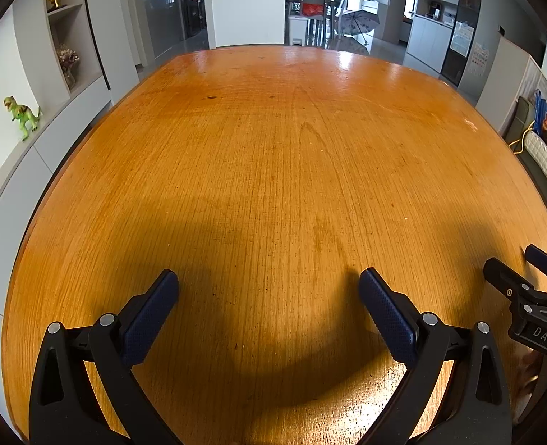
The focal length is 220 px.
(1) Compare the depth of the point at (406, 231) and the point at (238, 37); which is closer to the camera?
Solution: point at (406, 231)
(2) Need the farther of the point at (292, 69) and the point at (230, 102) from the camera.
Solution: point at (292, 69)
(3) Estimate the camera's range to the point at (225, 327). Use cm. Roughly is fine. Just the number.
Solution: 10
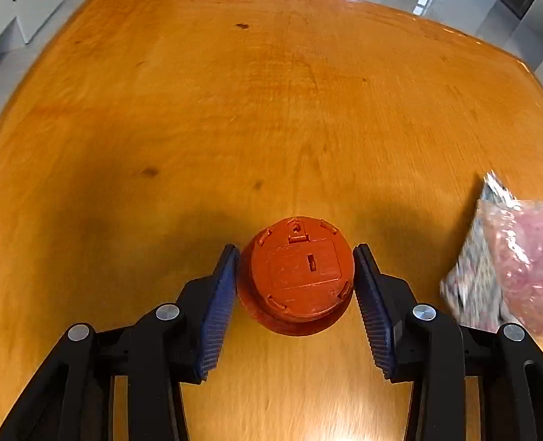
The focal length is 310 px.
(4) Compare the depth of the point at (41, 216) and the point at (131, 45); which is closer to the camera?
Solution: point at (41, 216)
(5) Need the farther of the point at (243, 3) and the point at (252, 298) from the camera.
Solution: point at (243, 3)
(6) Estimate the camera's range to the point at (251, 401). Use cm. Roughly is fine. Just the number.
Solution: 14
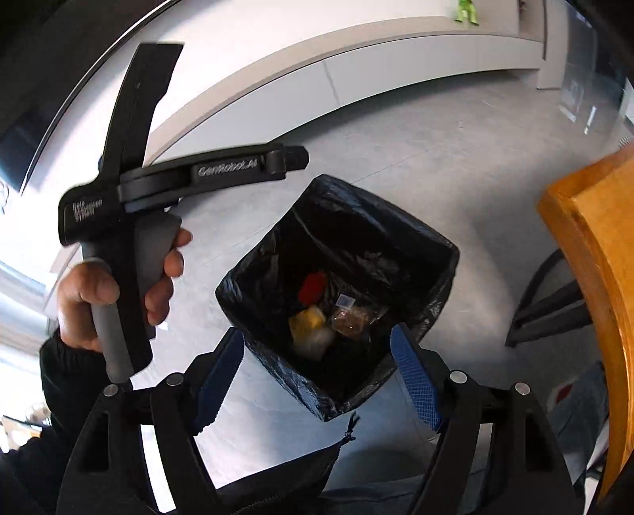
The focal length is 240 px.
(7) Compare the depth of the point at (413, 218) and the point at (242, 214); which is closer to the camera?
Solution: point at (413, 218)
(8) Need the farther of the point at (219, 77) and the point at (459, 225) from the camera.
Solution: point at (219, 77)
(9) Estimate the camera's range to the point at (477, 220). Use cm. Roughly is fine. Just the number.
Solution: 53
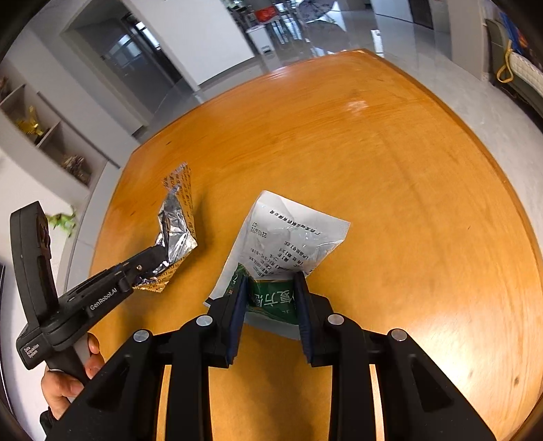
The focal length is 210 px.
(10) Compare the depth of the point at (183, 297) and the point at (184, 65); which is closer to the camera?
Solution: point at (183, 297)
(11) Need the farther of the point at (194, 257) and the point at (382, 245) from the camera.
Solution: point at (194, 257)
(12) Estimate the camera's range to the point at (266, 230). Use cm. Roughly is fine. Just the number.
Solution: 11
